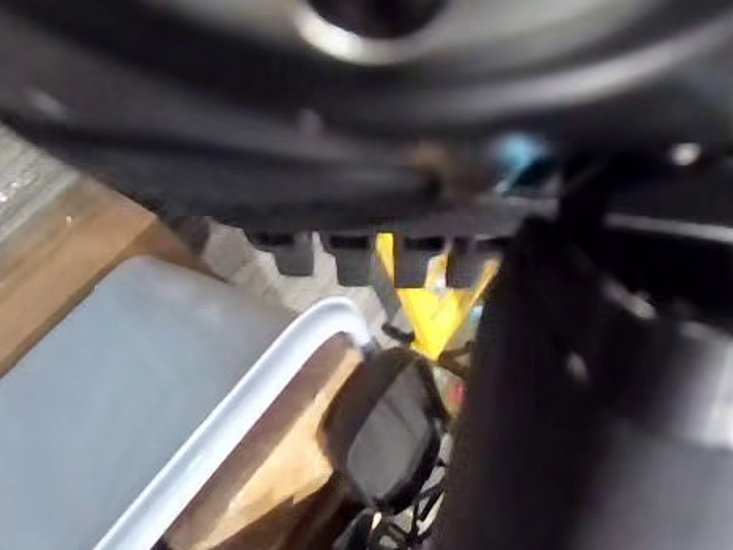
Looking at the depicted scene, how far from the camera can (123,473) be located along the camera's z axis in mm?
375

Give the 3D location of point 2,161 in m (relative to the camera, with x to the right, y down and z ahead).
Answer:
(-0.479, -0.147, 0.659)

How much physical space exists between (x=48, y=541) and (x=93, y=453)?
7.2 cm

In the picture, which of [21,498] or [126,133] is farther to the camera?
[21,498]

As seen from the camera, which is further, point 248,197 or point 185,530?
point 185,530

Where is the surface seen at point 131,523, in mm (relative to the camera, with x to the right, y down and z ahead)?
(-177, 188, 349)

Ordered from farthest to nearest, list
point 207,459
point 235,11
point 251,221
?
point 207,459 → point 251,221 → point 235,11

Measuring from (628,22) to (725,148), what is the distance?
19 mm

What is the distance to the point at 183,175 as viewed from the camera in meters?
0.058

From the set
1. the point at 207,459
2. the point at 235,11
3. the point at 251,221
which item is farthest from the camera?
the point at 207,459

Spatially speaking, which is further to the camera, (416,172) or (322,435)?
(322,435)

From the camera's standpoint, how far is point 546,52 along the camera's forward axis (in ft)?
0.143

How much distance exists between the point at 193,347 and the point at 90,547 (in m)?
0.166

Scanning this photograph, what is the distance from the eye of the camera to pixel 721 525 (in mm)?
40

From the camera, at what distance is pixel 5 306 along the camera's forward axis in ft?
1.871

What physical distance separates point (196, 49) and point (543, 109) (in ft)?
0.109

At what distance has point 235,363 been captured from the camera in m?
0.387

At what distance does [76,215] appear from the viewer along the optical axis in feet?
1.987

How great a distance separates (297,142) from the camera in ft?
0.169

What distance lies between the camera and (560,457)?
0.046 metres

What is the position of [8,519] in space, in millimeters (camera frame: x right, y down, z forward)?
(-310, 212, 405)

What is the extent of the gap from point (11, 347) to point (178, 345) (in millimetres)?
248

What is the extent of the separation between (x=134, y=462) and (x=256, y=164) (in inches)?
15.72
